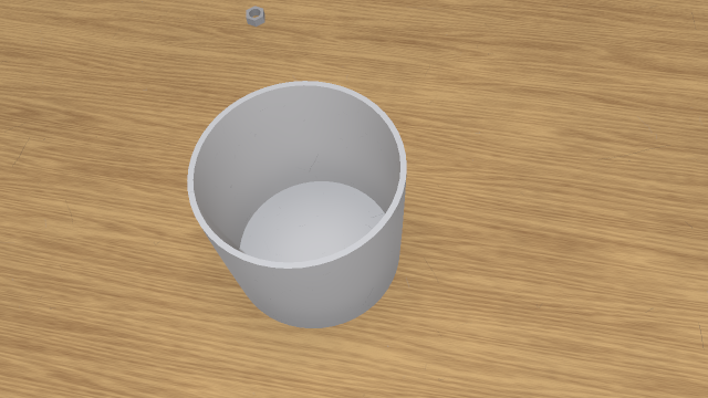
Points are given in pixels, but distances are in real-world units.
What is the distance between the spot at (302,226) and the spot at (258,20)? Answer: ~17.3 cm
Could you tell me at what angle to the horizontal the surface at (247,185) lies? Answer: ~87 degrees
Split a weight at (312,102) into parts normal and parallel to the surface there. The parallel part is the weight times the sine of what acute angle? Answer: ~88 degrees
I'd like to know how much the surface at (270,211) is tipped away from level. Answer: ~0 degrees
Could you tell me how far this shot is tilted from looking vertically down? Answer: ~30 degrees
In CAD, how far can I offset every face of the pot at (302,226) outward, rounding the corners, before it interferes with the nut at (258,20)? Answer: ~13.9 cm
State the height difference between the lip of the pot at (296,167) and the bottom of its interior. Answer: ~9.2 cm
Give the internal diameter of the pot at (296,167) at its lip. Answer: ~10.4 cm
